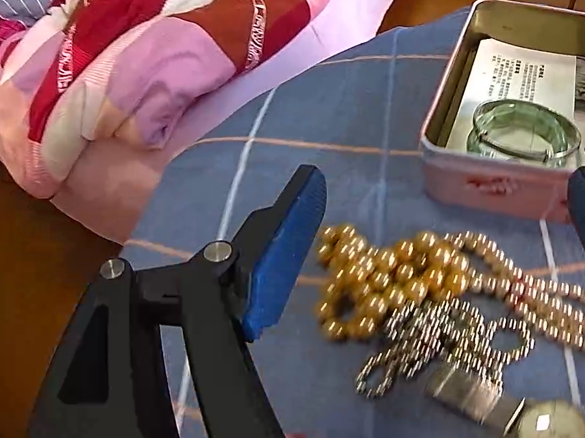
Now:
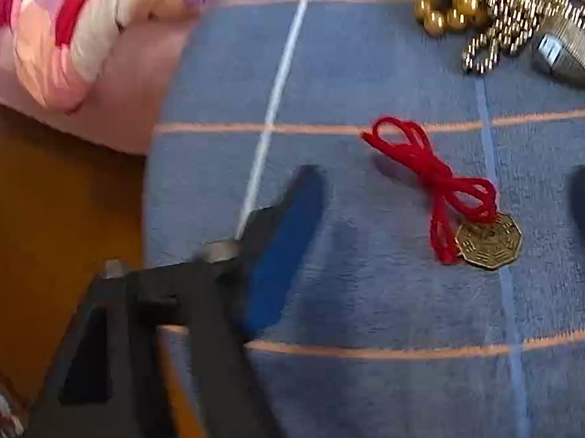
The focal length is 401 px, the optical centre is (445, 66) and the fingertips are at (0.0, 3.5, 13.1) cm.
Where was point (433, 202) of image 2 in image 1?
out of view
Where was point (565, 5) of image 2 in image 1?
[480, 321]
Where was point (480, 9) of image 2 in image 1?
[378, 332]
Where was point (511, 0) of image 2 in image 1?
[417, 318]
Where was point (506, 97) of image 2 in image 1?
[397, 423]
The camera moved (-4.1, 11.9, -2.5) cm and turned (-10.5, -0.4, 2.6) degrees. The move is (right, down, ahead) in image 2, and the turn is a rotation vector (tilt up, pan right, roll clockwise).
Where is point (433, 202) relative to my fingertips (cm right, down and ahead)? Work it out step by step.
Same point in image 1: out of view, so can't triangulate
Depth by eye ≈ 13.6 cm
Right of the camera ≈ -0.4 cm
Down from the camera ≈ 4.8 cm
Offset = (right, down, depth) - fingertips = (-0.4, 4.8, 13.6) - (0.0, 3.5, 13.1) = (-0.4, 1.3, 0.5) cm
Between the fingers? maybe
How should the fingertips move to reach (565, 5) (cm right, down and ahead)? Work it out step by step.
Same point in image 1: (480, 321)
Lens distortion: too large to triangulate
Depth by eye ≈ 19.8 cm
Right of the camera ≈ 6.2 cm
Down from the camera ≈ -3.1 cm
Offset = (right, down, depth) - fingertips = (6.2, -3.1, 19.8) - (0.0, 3.5, 13.1) = (6.2, -6.6, 6.7) cm
Between the fingers? no
